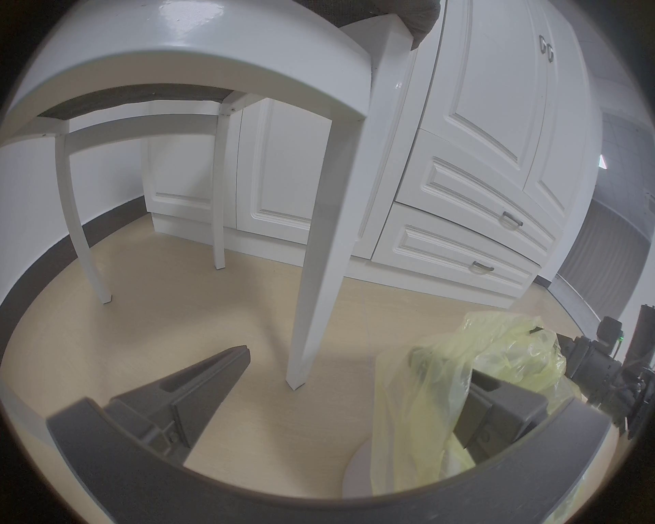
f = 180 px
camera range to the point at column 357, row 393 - 0.270 metres
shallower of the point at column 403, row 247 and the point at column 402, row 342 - the point at column 402, row 342
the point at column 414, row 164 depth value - 0.353 metres
